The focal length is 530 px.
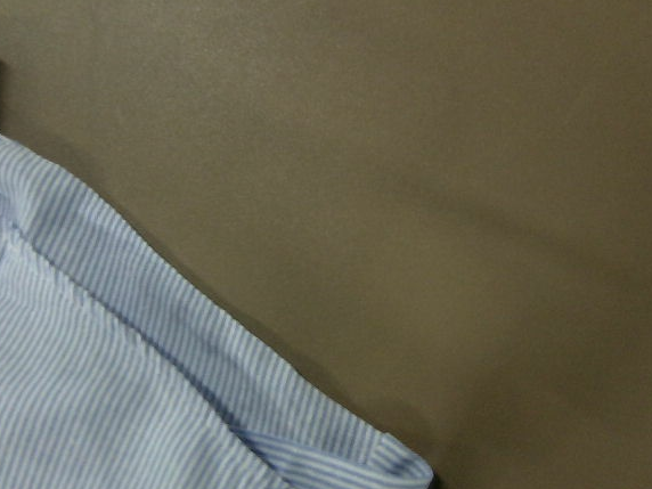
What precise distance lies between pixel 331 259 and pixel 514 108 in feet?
0.233

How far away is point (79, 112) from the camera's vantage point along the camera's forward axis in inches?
7.27

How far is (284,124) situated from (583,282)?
0.101m

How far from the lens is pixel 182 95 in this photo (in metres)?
0.178

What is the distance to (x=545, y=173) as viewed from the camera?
155 millimetres

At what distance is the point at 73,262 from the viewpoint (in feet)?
0.564

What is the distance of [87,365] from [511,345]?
0.416 ft

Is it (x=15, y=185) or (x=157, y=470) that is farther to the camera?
(x=15, y=185)

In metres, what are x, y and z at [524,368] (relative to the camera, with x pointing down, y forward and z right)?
(0.035, 0.151, 0.056)

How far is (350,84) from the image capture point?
6.63 inches

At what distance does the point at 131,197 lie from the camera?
178 millimetres

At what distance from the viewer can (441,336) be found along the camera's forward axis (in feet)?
0.512

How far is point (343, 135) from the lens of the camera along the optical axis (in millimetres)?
167

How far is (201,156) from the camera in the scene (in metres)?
0.175

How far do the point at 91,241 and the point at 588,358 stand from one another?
157mm

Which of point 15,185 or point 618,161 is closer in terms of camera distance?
point 618,161

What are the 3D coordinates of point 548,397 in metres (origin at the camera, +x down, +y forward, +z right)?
(0.043, 0.149, 0.062)

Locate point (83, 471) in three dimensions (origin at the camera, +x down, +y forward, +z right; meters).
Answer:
(0.067, 0.153, -0.071)

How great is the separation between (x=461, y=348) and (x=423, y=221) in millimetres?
39
